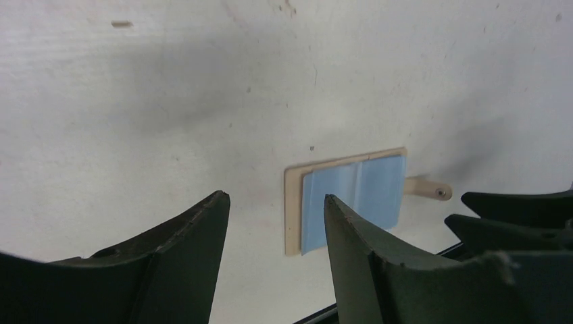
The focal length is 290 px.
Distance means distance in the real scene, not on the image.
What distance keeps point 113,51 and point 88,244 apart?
0.152 metres

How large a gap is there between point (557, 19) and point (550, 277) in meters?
0.534

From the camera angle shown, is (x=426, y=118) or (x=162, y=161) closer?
(x=162, y=161)

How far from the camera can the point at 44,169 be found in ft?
0.673

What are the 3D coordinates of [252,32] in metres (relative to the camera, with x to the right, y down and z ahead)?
(-0.026, -0.107, 0.234)

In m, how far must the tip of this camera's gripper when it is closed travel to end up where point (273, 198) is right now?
0.145

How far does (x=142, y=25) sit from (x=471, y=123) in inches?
15.59

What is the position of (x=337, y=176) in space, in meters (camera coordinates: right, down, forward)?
(0.056, 0.011, 0.311)

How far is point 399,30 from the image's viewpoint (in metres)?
0.292

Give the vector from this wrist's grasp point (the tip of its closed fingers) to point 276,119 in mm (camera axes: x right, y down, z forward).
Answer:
(-3, -59, 118)

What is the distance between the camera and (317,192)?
310 millimetres

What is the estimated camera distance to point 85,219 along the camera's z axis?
227mm

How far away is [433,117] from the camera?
0.351m

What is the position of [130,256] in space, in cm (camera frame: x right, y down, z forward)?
(-3.7, 2.2, 7.0)

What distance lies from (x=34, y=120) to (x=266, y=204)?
192 mm

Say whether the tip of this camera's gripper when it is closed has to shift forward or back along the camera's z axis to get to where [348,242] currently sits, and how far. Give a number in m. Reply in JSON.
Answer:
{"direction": "back", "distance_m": 0.060}

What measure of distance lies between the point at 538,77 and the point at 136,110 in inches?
20.45

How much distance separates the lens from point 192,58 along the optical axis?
222mm

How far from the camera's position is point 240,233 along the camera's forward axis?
291mm

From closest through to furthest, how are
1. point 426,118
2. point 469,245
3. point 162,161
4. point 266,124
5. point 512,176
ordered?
point 162,161, point 266,124, point 469,245, point 426,118, point 512,176

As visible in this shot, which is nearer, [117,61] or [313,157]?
[117,61]

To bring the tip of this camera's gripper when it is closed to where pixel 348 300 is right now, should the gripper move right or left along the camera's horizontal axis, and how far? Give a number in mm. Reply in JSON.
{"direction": "right", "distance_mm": 25}

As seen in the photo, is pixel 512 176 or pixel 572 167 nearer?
pixel 512 176

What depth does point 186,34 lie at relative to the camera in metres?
0.215

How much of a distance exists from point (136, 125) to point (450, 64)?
336mm

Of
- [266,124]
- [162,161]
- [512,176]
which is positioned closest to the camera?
[162,161]

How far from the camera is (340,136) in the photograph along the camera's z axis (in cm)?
30.3
